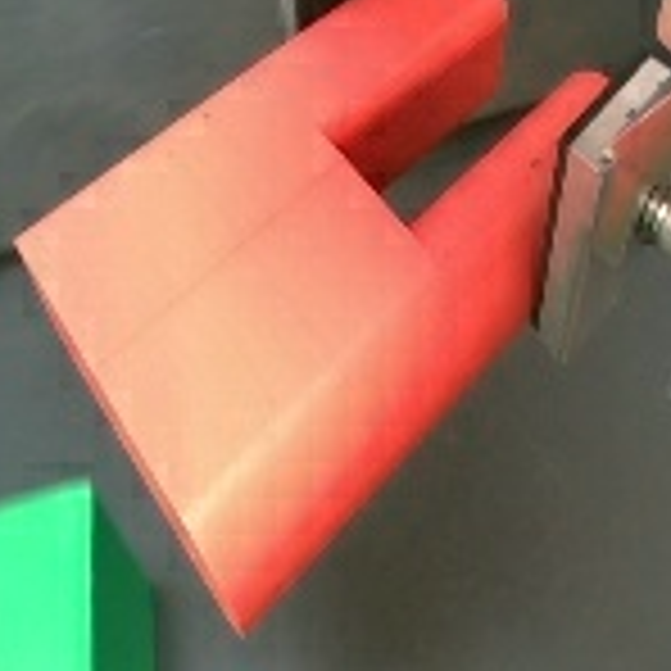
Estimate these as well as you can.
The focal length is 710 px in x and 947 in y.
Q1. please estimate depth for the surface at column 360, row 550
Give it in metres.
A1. 0.221 m, roughly.

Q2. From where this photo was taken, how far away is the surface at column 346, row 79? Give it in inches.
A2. I'd estimate 5.6 in.

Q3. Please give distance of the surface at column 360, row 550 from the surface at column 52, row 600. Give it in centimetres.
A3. 8.8 cm or so.

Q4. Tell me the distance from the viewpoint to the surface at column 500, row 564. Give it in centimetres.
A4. The depth is 21.3 cm.

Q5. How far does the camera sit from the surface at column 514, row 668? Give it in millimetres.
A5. The depth is 199 mm.

